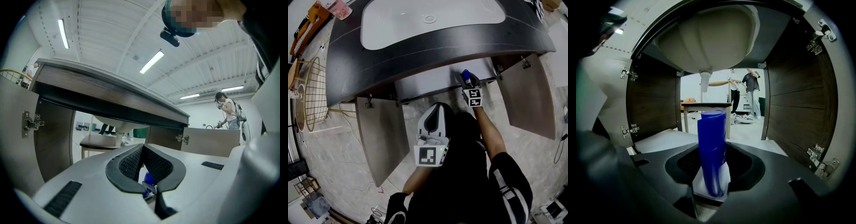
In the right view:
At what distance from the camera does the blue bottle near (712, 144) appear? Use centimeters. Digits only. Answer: 7.0
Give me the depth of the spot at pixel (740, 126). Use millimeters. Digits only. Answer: 1154
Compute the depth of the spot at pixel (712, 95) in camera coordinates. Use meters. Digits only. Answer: 2.981
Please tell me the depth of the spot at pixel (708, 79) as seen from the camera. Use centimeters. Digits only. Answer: 28.6
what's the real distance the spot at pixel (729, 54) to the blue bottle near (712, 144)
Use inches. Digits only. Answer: 12.0
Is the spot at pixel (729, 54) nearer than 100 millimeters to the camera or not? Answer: No.
